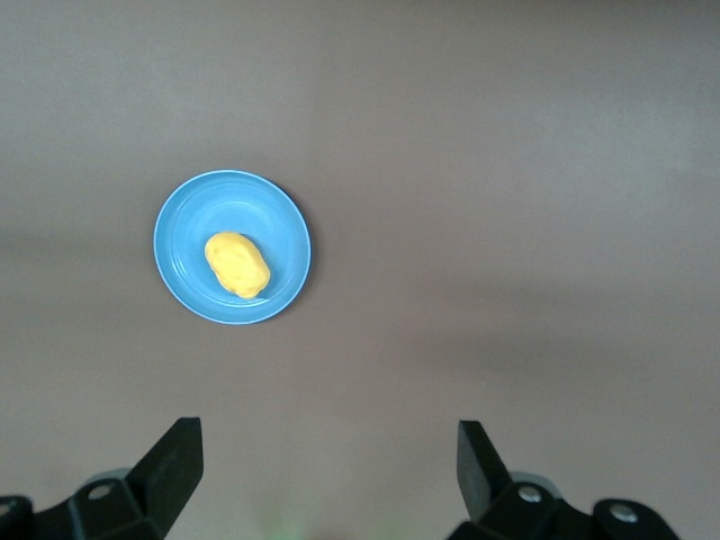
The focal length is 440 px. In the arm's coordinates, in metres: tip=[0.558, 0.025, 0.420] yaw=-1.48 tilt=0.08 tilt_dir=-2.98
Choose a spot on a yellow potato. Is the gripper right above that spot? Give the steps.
Yellow potato: pixel (239, 264)
Going straight down, the gripper lands at: (349, 255)
Error right in the image ≈ -0.134 m
Error up in the image ≈ -0.003 m
Image right, in the arm's axes = (cos(yaw), sin(yaw)) = (cos(-1.48), sin(-1.48)) = (0.091, -0.996)
Image up, in the arm's axes = (-sin(yaw), cos(yaw)) = (0.996, 0.091)
Move = error right · image right + error up · image up = -0.134 · (0.091, -0.996) + (-0.003) · (0.996, 0.091) = (-0.015, 0.133) m
Goal = tip + move = (0.558, 0.025) + (-0.015, 0.133) = (0.543, 0.158) m
Length of the move = √((-0.015)² + 0.133²) = 0.134 m
Lined up (within 0.02 m)? 0.134 ≥ 0.02, so no
